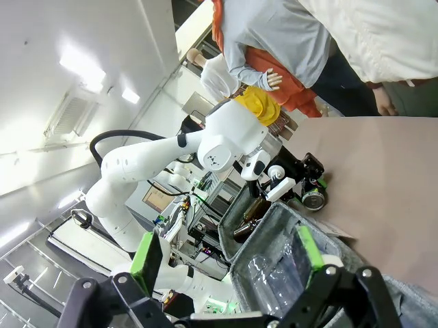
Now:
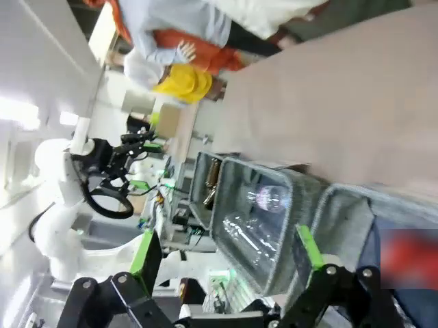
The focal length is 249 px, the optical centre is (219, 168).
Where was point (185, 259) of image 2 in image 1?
[192, 276]
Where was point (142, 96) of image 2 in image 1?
[207, 103]
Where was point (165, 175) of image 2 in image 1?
[199, 186]
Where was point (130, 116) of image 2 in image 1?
[188, 117]
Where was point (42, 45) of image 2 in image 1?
[132, 17]
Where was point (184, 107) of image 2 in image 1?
hidden
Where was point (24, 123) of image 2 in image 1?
[88, 84]
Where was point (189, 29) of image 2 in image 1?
[282, 59]
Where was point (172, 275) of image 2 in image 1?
[172, 286]
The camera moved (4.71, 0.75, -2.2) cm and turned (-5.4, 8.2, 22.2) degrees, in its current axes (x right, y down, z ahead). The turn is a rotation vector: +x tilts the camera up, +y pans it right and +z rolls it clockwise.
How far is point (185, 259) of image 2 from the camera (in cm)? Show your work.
In image 1: (192, 276)
Lens distortion: too large to triangulate
Estimated depth: about 90.9 cm
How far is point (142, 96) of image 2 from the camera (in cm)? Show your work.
In image 1: (207, 103)
Lens distortion: too large to triangulate
Estimated depth: about 480.4 cm
